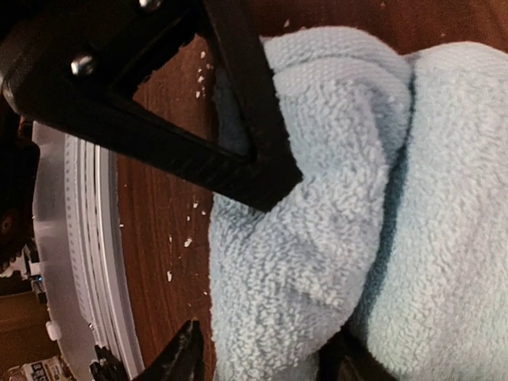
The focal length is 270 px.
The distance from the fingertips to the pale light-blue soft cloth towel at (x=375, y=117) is 8.3cm.
